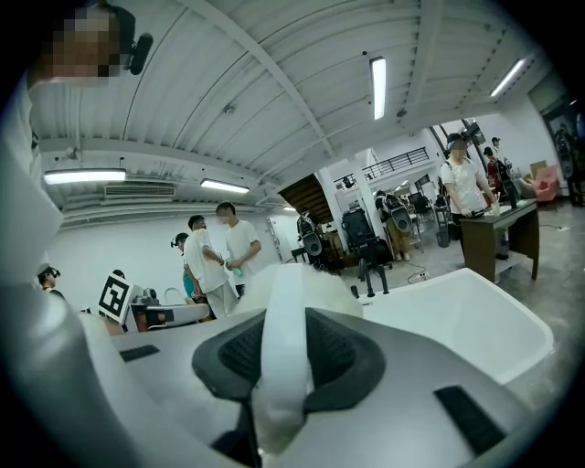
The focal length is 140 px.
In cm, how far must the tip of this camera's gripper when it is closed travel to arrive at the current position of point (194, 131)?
231.2

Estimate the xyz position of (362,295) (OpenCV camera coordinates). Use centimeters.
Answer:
(47.4, 38.6, 84.7)

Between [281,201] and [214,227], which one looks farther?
[281,201]

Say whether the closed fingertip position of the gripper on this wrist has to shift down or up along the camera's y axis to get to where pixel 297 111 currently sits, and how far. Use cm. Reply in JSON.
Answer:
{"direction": "up", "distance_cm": 195.7}

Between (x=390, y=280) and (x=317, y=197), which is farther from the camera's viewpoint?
(x=317, y=197)

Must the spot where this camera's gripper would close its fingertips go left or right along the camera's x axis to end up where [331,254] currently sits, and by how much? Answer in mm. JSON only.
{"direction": "right", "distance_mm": 968}

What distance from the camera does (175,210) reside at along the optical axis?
2.328 meters

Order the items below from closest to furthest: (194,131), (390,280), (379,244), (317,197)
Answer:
1. (194,131)
2. (390,280)
3. (379,244)
4. (317,197)

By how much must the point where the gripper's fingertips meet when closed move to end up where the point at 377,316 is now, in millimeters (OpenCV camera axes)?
(561, 453, 642)

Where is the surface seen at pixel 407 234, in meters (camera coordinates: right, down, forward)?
(2.158, -0.082, 2.180)

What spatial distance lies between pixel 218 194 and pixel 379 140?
4138mm

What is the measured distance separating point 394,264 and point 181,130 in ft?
13.161

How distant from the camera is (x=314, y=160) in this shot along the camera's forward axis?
10.366 feet

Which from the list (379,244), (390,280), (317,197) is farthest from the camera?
(317,197)

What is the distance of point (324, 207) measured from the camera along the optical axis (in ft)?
14.984

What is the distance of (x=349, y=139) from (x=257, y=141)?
2.131 meters

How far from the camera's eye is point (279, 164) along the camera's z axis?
8.901 feet

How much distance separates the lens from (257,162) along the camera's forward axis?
263.3 cm

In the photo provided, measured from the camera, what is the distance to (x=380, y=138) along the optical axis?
98.70 inches

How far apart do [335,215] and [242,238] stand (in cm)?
276.5

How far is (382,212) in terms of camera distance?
2.558 meters

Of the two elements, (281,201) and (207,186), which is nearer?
(207,186)

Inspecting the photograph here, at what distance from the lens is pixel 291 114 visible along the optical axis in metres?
1.683

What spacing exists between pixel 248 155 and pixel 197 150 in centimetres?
92.1

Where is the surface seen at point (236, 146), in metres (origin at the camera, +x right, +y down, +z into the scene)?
(-0.940, -1.543, 1.982)

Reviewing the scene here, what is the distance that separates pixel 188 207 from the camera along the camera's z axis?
255.3cm

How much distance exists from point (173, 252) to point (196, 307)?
3.293m
